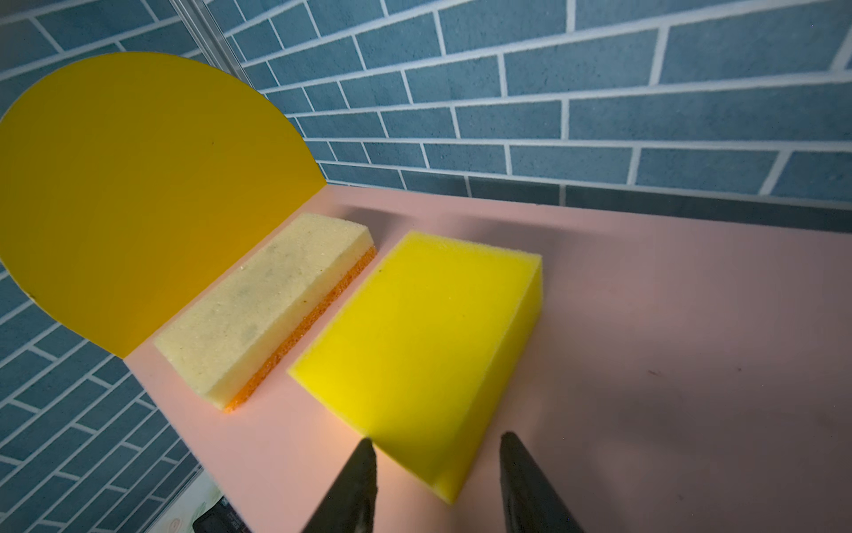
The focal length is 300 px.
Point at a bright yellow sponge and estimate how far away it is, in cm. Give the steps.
Pixel: (415, 332)
Opposite edges: (370, 437), (517, 251)
Apparent size = √((517 - 370)² + (437 - 251)²) = 237 px
Physical size ≈ 8.2 cm
Distance = focal length · physical size / apparent size = 300 · 8.2 / 237 = 10.4 cm
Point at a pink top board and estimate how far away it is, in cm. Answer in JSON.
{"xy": [646, 323], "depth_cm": 12.3}
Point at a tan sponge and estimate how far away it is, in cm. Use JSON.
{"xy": [263, 304], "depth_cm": 16.3}
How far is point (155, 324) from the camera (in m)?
0.211
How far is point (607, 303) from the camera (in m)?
0.133
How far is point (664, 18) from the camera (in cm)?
20.5
